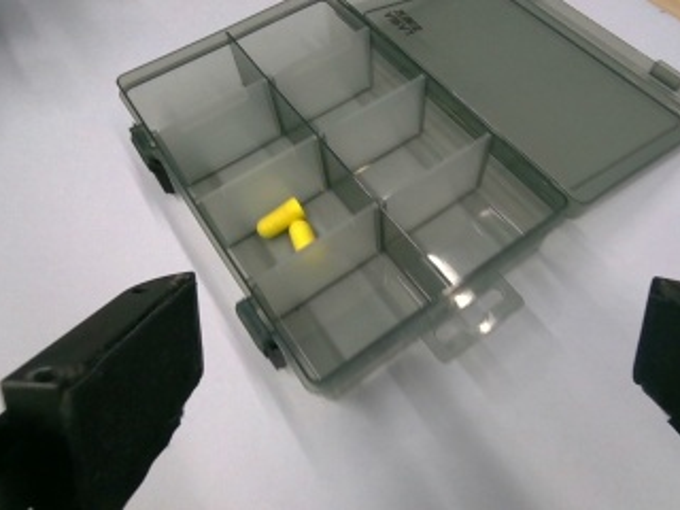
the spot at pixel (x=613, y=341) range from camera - 19.9 centimetres
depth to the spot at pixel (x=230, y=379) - 20.8 centimetres
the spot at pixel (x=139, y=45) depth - 32.0 centimetres
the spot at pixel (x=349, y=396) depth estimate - 19.9 centimetres
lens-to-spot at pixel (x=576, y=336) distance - 20.1 centimetres
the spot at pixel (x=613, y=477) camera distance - 17.5 centimetres
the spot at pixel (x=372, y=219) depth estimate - 19.9 centimetres
